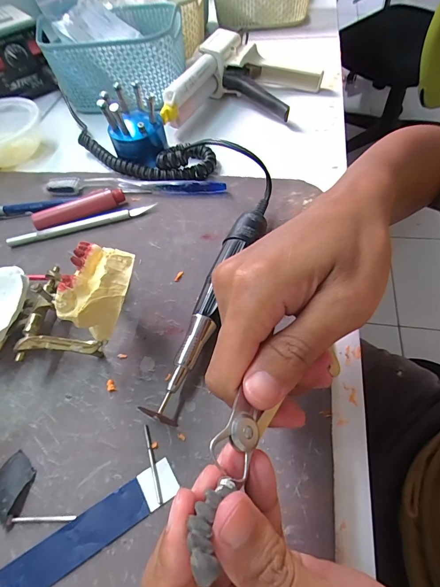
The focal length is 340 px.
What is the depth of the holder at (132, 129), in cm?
36.3
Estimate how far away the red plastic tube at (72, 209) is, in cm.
32.4
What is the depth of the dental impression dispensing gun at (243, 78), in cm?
40.3
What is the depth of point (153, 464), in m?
0.196
